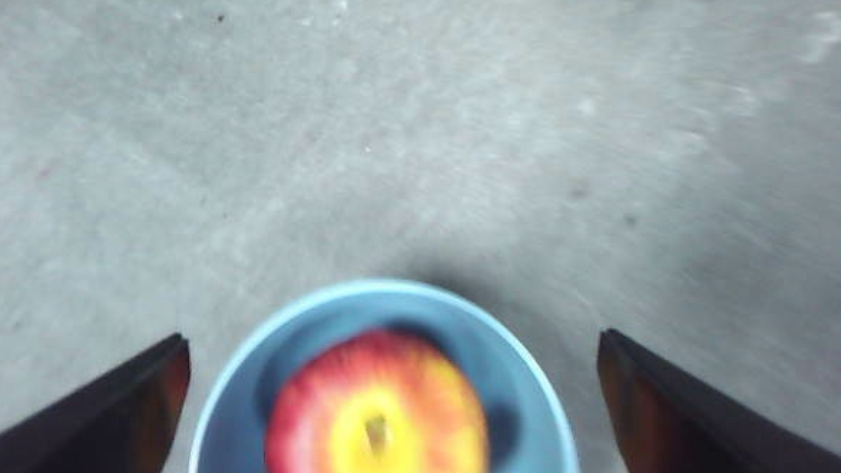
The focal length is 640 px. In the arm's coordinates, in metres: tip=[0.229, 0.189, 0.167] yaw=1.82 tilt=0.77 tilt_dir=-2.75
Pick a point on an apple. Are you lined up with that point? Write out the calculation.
Apple: pixel (378, 437)
Spot straight below the gripper: (429, 393)
Error right in the image ≈ -0.016 m
Error up in the image ≈ -0.013 m
Image right, in the arm's axes = (cos(yaw), sin(yaw)) = (cos(1.82), sin(1.82)) = (-0.247, 0.969)
Image up, in the arm's axes = (-sin(yaw), cos(yaw)) = (-0.969, -0.247)
Move = error right × image right + error up × image up = -0.016 × (-0.247, 0.969) + (-0.013) × (-0.969, -0.247) = (0.017, -0.012) m
Goal = tip + move = (0.229, 0.189) + (0.017, -0.012) = (0.246, 0.177) m
Length of the move = √(0.017² + (-0.012)²) = 0.021 m
Lined up (within 0.02 m)? 0.021 ≥ 0.02, so no
